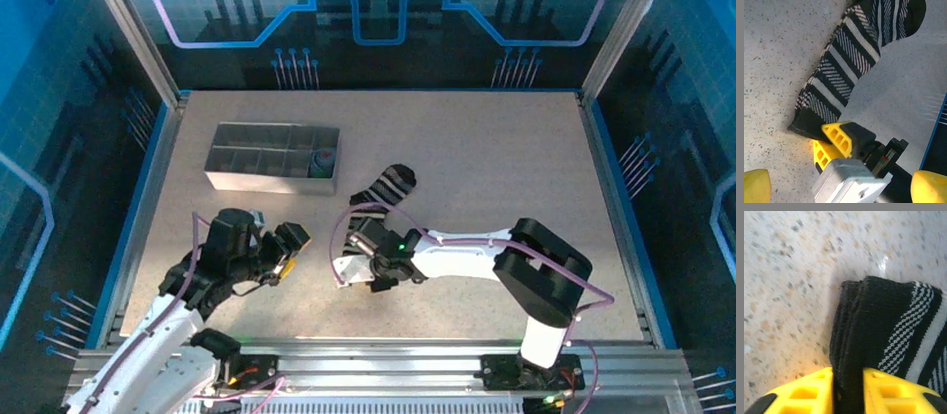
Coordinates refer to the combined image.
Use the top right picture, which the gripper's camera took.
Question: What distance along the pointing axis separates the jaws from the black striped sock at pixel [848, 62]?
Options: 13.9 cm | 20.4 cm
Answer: 20.4 cm

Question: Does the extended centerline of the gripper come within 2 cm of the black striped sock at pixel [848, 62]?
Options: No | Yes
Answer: Yes

